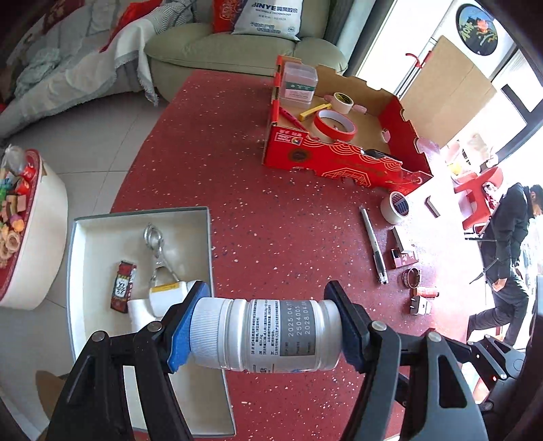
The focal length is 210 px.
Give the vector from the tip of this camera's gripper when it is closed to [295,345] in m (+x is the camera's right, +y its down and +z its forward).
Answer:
(0.013, 0.015, -0.050)

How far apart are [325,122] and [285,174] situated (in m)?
0.169

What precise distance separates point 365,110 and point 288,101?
0.690 ft

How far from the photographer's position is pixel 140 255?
23.7 centimetres

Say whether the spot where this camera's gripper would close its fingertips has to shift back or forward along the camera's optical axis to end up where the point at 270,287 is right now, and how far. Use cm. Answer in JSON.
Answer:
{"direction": "forward", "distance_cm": 12.8}

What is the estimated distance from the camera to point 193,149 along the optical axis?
0.309 m

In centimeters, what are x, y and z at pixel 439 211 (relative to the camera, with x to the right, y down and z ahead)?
(39.4, -4.6, 35.3)

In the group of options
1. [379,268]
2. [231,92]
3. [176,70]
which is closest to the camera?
[379,268]

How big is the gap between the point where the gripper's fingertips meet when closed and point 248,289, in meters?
0.130

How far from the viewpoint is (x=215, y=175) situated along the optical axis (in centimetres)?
29.8

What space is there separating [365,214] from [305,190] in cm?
10.6

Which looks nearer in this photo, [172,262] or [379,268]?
[172,262]

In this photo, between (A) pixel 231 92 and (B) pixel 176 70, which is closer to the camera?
(A) pixel 231 92

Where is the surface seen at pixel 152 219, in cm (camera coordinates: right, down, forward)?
(-14.8, -1.6, 24.2)

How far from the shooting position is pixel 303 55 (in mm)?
628

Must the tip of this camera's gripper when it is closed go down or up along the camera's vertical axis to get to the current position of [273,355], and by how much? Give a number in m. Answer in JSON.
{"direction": "down", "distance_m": 0.019}

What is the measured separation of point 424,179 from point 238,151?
32.5 cm

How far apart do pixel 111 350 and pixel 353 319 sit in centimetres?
10.4

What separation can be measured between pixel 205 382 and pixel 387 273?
1.005 ft

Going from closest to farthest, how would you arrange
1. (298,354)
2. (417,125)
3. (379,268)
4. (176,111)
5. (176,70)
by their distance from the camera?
1. (298,354)
2. (379,268)
3. (176,111)
4. (176,70)
5. (417,125)

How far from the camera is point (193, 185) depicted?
0.288 meters

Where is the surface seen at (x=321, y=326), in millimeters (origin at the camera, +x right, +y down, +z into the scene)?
(25, 42, 84)

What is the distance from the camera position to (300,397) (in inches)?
8.36

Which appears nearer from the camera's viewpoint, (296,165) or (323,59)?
(296,165)

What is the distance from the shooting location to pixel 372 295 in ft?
0.903

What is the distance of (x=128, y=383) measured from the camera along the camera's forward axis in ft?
0.569

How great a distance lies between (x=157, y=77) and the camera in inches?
29.58
